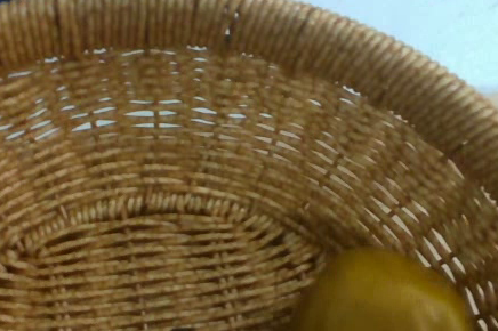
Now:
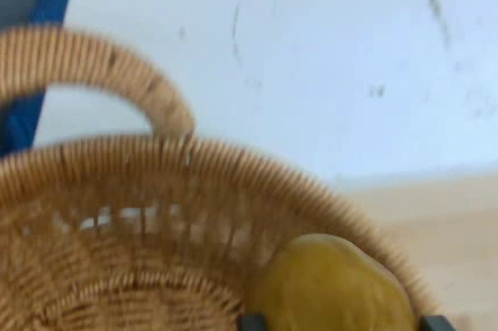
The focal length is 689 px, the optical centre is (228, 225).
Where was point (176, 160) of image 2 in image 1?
[215, 23]
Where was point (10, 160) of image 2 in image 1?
out of view
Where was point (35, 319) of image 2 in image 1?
[10, 249]
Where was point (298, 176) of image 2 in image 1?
[389, 42]
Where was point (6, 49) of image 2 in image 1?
out of view
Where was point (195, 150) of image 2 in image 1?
[244, 8]
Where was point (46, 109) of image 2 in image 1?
out of view
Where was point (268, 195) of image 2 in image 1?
[338, 80]
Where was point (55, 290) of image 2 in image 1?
[37, 213]
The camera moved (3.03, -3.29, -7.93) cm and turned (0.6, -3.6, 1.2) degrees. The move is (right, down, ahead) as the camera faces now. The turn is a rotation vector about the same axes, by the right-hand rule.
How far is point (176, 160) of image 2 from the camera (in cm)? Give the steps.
Same point in image 1: (215, 23)
Lens distortion: small
Corrected for the turn = (215, 23) rotated by (-0.6, 3.6, -1.2) degrees = (254, 31)
Parallax in y = 31 − 160 = -129 px
Pixels from centre = 31 − 225 = -194 px
Depth = (focal length × move down − pixels from centre × move ahead) ÷ parallax = (689 × (-3.29) − (-194) × (-7.93)) ÷ (-129) = (-2266.81 − 1538.42) ÷ (-129) = -3805.23 ÷ (-129) = 29.5 cm
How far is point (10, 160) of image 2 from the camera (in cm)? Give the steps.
Same point in image 1: out of view, so can't triangulate
Depth ≈ 29.2 cm
